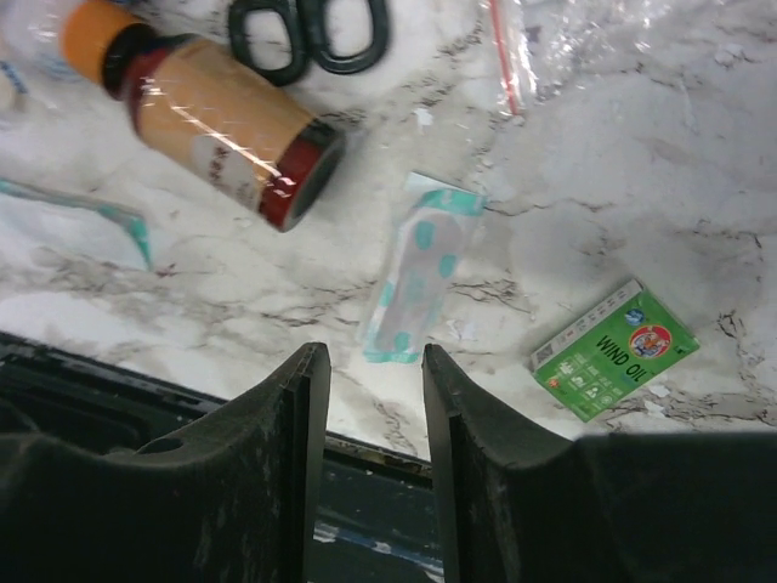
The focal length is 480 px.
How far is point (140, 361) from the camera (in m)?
0.282
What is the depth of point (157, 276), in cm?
24.8
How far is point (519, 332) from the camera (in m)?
0.215
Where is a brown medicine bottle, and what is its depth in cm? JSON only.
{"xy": [200, 108], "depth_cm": 15.7}
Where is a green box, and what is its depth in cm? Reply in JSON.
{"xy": [629, 339], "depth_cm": 18.3}
